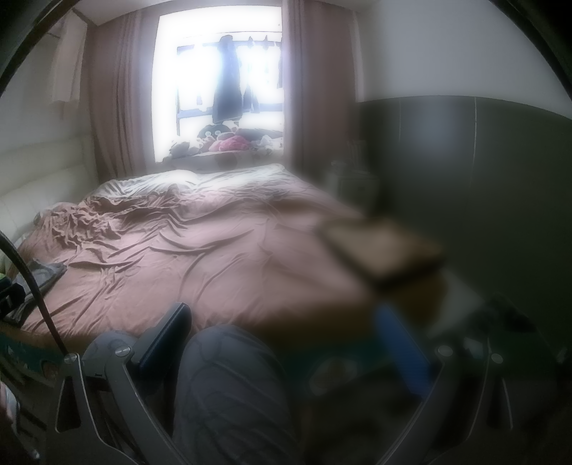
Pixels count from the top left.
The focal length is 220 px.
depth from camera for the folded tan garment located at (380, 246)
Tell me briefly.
It's roughly 0.485 m from the lens.
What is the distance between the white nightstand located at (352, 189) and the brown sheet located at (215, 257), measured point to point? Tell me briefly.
~1.680 m
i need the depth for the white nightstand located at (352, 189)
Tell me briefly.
The white nightstand located at (352, 189) sits about 1.938 m away.
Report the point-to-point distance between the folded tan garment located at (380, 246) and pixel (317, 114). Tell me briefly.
Straight line: 1.823 m.
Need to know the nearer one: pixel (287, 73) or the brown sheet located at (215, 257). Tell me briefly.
The brown sheet located at (215, 257) sits closer.
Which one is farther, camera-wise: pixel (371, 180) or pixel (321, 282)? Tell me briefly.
Pixel (371, 180) is further.
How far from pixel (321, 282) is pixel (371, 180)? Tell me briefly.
The distance is about 1.786 m.
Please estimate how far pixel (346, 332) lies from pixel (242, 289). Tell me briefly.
Straight line: 0.208 m.
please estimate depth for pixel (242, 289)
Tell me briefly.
Approximately 0.414 m.
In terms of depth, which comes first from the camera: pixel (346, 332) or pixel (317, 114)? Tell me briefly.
The closer one is pixel (346, 332).
